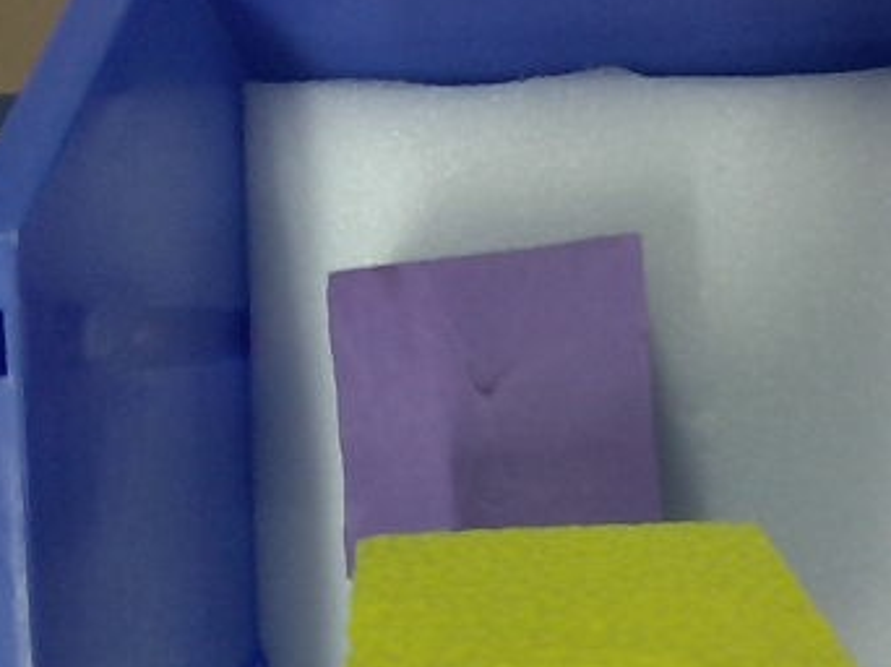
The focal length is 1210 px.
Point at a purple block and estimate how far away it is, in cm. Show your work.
Location: (496, 410)
Opposite edges: (339, 417), (651, 376)
Size in the image = √((651 - 339)² + (417 - 376)²) = 315 px
Actual size ≈ 5.8 cm
Depth = focal length × actual size / size in the image = 1210 × 5.8 / 315 = 22.3 cm
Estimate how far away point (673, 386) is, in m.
0.28
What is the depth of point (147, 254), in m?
0.23
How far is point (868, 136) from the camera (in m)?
0.27
